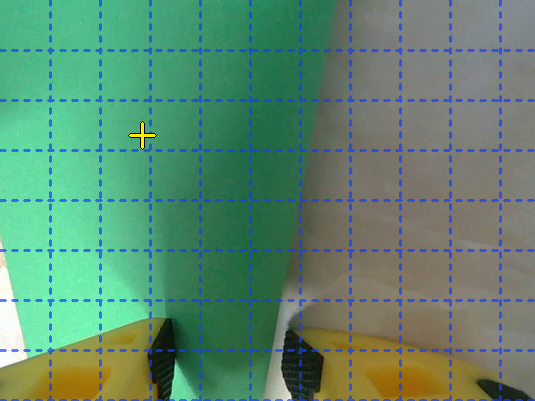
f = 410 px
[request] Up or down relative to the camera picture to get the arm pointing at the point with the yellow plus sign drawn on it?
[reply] up
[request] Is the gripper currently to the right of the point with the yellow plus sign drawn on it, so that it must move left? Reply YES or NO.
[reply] YES
